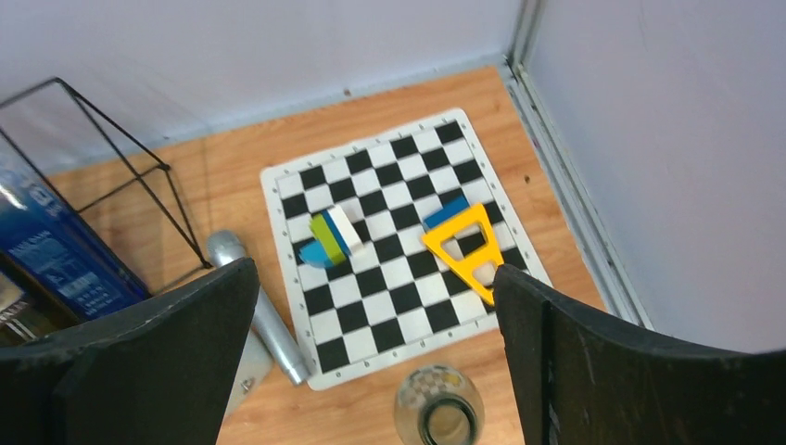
Straight-line range from the fingertips to the microphone: 0.436 m.
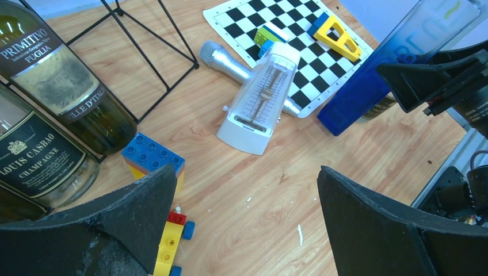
Straight-line range from the fingertips to the microphone: 0.382 m.
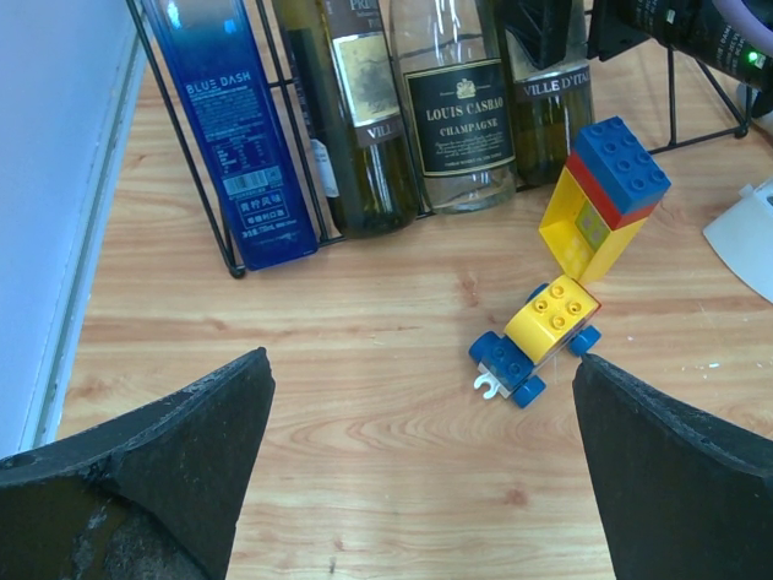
Straight-line range from the fingertips to the rack located at column 282, row 82: 0.322 m.
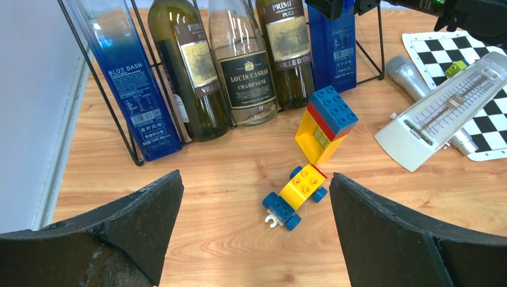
Straight-line range from the fingertips to the wine bottle located at column 174, row 24: 0.292 m.
